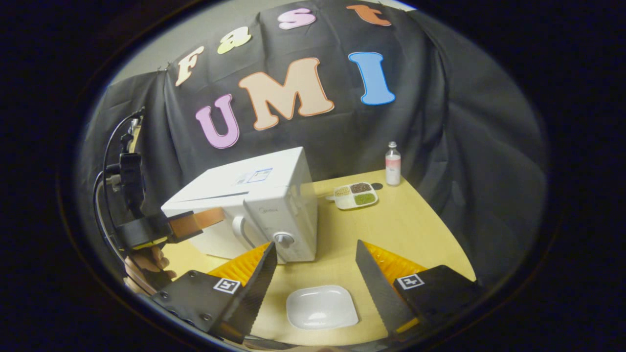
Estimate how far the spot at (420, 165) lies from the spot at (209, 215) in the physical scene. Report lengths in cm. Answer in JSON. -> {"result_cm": 87.6}
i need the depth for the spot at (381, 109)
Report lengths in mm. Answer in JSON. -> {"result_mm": 550}
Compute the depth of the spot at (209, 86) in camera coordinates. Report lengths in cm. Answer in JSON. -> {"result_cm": 52.3}
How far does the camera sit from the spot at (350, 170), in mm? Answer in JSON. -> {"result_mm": 712}
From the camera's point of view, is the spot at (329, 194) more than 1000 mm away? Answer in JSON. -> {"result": false}
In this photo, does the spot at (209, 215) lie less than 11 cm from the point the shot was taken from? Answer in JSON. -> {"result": false}
